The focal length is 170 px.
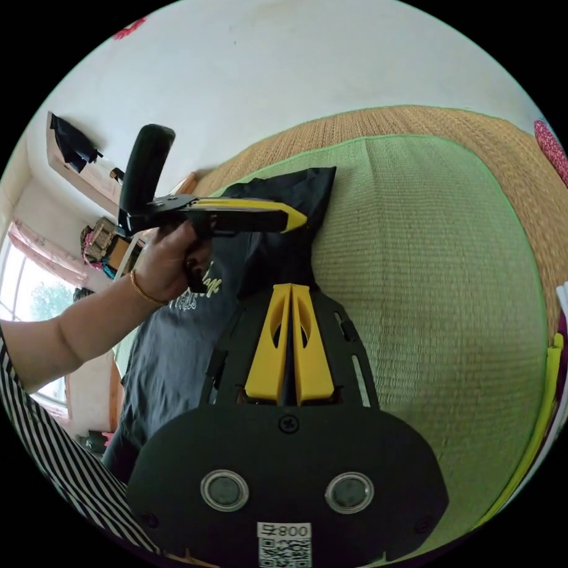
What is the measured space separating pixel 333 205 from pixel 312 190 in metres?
0.066

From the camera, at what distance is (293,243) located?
12.33 inches

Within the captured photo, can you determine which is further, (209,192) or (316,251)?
(209,192)

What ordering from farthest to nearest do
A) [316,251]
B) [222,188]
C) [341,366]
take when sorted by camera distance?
[222,188] > [316,251] > [341,366]

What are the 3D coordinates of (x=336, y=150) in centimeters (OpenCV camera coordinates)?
(15.0, -39.4, 40.9)

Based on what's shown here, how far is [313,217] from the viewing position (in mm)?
318

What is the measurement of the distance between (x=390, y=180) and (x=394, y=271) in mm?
213

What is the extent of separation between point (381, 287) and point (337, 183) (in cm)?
27.0

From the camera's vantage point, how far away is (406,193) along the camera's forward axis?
25.0cm

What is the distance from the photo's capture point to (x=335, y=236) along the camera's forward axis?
0.292m

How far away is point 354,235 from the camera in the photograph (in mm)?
273

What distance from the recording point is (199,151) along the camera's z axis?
2.900ft

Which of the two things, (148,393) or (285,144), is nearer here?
(148,393)

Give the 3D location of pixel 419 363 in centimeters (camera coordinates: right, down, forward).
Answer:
(16.2, 9.4, 15.4)

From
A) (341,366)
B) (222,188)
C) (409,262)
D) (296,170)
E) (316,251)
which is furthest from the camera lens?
(222,188)

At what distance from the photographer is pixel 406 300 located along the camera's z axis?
192 millimetres

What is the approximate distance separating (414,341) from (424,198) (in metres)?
0.250

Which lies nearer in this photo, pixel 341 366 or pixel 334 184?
pixel 341 366

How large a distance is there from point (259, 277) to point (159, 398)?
1.484 ft

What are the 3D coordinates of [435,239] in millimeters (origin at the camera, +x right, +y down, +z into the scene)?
(228, -71, 196)

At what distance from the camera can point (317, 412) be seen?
0.046 metres

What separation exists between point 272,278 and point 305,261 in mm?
65

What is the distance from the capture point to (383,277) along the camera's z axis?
22.1 centimetres
